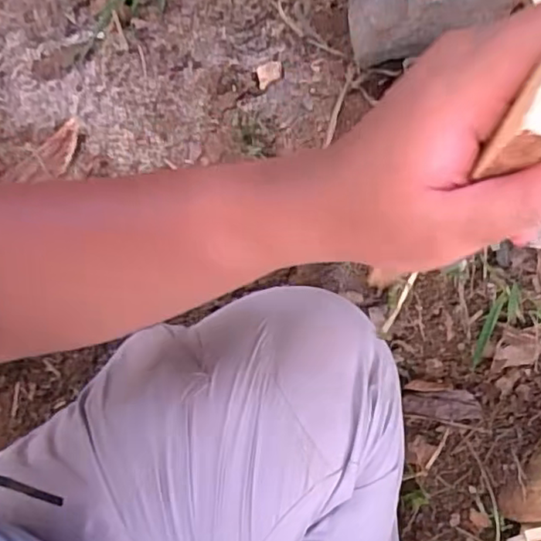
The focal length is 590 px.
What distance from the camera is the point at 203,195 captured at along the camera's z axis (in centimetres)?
31.9

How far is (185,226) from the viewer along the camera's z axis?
1.063ft

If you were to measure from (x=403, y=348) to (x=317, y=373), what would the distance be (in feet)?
0.55

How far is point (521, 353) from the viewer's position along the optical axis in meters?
0.51

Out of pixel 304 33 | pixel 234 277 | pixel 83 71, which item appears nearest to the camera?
pixel 234 277

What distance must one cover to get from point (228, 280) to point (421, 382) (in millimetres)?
287

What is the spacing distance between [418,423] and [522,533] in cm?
15.1

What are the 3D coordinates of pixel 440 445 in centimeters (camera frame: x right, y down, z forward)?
(16.2, 16.6, 53.0)

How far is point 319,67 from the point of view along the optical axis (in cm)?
57.2

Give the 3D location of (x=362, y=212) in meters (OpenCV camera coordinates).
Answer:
(0.041, -0.023, 0.261)

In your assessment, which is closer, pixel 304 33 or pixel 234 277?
pixel 234 277

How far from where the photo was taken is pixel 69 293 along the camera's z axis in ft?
1.17

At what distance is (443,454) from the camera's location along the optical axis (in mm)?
530

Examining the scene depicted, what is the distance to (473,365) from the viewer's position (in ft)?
1.75

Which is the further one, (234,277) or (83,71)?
(83,71)

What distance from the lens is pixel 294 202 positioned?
28.5 cm

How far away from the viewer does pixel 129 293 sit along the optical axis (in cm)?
35.0

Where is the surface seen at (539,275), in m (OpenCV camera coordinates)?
(0.239, 0.003, 0.506)

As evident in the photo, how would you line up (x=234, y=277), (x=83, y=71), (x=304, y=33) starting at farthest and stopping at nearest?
(x=83, y=71) → (x=304, y=33) → (x=234, y=277)

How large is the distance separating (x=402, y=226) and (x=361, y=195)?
0.02 m

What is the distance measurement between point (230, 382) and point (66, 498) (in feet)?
0.47

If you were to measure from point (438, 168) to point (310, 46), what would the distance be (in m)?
0.38
